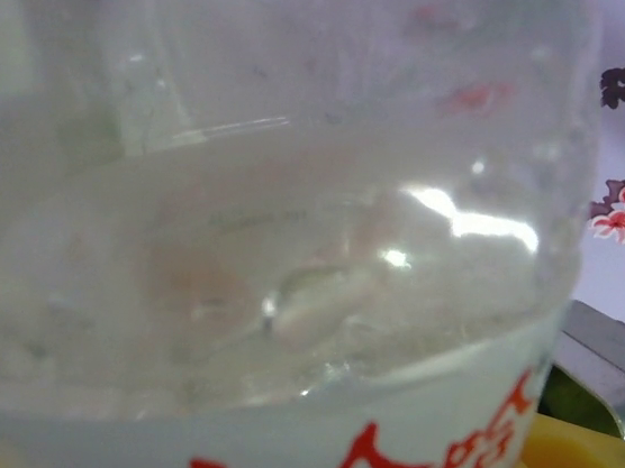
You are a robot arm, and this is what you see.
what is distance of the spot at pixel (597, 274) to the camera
61.8 centimeters
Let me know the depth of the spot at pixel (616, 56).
62.1 centimeters
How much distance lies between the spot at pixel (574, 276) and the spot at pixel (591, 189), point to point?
12.5 centimeters
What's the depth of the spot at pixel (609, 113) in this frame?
62.2 centimeters
